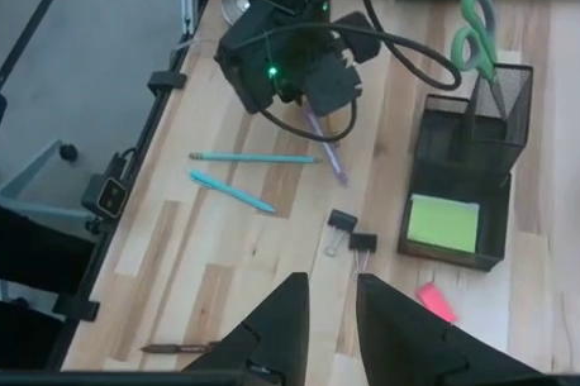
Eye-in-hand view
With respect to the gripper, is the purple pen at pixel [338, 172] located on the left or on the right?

right

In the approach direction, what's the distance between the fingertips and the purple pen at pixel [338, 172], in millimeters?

427

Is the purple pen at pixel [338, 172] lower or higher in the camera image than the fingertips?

higher

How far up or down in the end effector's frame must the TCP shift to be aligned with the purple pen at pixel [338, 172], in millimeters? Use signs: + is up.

-78

